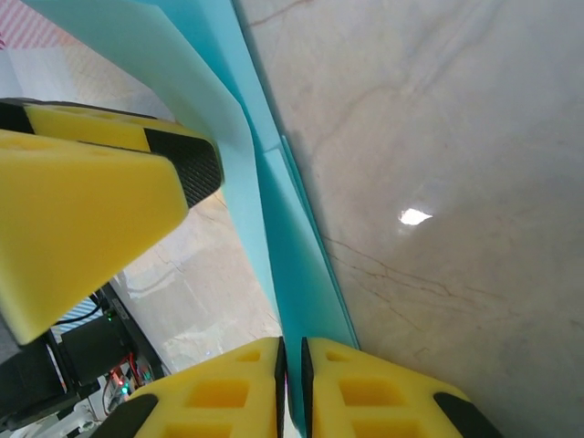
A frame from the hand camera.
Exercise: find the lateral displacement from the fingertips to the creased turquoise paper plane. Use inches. 1.3 inches left.
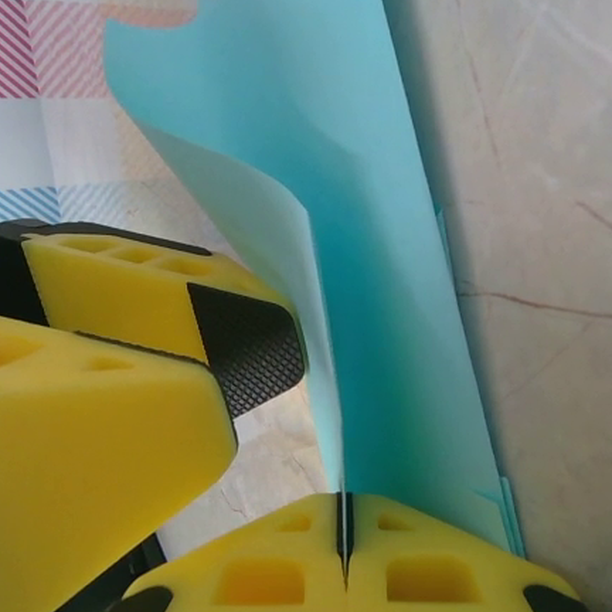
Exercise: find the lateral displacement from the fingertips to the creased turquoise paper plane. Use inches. 0.6 inches left.
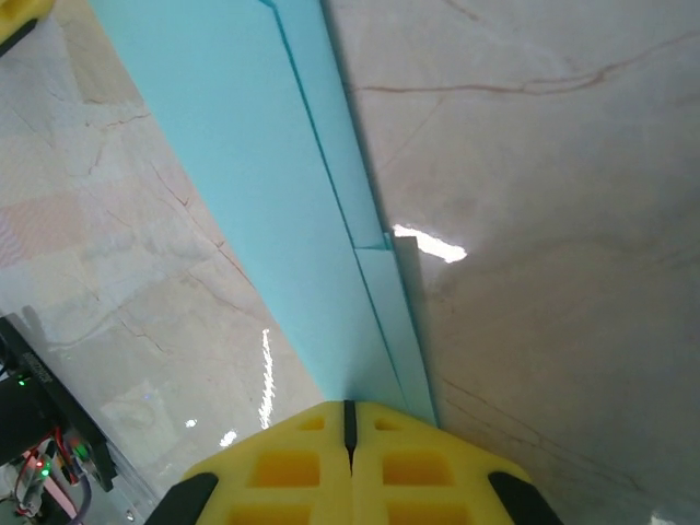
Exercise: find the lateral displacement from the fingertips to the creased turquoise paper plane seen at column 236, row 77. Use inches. 0.8 inches left.
